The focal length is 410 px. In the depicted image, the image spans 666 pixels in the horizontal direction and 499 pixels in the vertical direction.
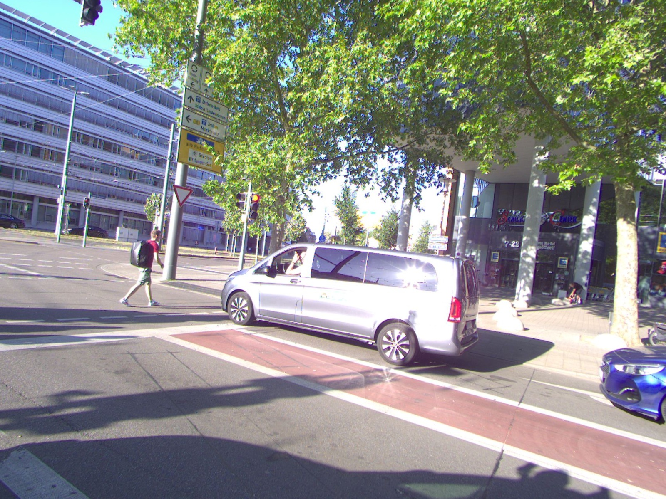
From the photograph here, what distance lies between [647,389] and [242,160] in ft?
44.6

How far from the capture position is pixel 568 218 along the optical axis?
107 ft

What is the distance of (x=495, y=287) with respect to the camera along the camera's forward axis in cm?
3523

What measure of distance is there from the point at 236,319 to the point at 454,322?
14.3ft

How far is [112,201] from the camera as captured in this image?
61.5 meters

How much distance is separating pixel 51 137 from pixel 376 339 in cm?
6272

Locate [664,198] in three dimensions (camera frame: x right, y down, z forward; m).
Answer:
(29.29, -4.27, 37.83)

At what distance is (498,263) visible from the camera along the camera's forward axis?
35.7 m

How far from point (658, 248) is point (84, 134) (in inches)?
2639

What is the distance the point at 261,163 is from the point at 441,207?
29.9m

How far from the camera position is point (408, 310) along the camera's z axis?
6718 mm

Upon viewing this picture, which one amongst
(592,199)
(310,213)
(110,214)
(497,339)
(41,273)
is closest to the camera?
(497,339)

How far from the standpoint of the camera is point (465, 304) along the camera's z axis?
6596mm

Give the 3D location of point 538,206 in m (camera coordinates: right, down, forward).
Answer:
(11.49, -2.28, 23.66)

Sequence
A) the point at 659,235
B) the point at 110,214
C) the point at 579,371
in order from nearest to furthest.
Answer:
the point at 579,371, the point at 659,235, the point at 110,214

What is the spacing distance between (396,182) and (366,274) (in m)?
15.6

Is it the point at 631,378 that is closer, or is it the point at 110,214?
the point at 631,378

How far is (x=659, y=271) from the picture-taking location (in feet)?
108

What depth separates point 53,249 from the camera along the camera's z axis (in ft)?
73.0

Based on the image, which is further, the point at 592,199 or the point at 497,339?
the point at 592,199

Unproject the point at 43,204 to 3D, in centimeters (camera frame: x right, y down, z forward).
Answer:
(-3957, -593, 5465)

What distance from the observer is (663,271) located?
3271cm

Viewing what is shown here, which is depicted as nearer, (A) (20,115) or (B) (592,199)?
(B) (592,199)
